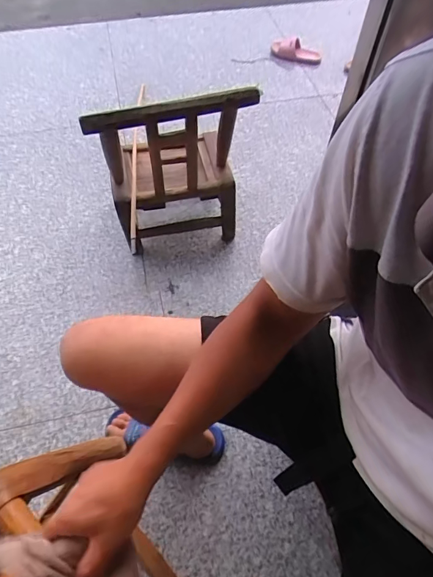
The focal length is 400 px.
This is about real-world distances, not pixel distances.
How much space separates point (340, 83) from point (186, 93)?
588 millimetres

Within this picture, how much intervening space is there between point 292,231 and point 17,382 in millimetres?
822

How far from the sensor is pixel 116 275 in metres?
1.12

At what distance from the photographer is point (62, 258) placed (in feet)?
3.75

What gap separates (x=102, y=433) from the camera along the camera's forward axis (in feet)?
2.91

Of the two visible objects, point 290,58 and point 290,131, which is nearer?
point 290,131

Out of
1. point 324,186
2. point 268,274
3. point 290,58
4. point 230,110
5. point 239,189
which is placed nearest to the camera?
point 324,186

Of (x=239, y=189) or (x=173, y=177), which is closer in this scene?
(x=173, y=177)

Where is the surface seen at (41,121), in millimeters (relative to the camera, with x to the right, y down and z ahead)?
(-617, -589, 1426)

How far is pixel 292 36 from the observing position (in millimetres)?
1634

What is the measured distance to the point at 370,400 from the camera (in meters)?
0.40

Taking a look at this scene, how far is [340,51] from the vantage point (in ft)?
5.24

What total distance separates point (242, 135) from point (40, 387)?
100.0 cm

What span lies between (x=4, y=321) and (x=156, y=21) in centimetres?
139.7

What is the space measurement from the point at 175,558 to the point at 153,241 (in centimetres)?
76.6

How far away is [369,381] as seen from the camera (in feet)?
1.34

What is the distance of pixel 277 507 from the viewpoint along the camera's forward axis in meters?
0.81

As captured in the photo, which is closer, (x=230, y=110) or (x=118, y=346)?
(x=118, y=346)

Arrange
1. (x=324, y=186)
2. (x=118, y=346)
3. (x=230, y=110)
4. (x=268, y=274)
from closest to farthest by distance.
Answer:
(x=324, y=186)
(x=268, y=274)
(x=118, y=346)
(x=230, y=110)

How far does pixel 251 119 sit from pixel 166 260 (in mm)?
628

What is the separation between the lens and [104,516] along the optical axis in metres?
0.40

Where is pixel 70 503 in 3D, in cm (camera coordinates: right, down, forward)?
(-15.0, 22.0, 41.4)

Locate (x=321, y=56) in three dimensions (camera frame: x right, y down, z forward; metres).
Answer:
(0.424, -0.939, 1.638)
